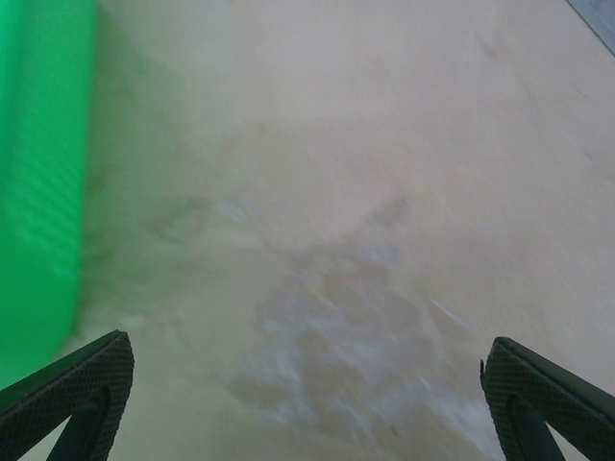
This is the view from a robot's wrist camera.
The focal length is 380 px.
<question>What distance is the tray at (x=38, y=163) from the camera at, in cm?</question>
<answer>13.8 cm</answer>
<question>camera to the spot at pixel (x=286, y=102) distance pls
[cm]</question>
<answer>22.2 cm</answer>
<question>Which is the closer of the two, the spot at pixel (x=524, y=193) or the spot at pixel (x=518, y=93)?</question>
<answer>The spot at pixel (x=524, y=193)</answer>
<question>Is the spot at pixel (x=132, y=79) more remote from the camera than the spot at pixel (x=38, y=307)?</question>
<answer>Yes</answer>
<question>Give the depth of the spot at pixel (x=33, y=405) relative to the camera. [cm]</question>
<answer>6.4 cm</answer>
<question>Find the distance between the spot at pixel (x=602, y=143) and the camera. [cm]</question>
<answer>19.6 cm</answer>
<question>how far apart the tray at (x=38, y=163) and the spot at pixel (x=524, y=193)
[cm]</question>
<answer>21.0 cm</answer>
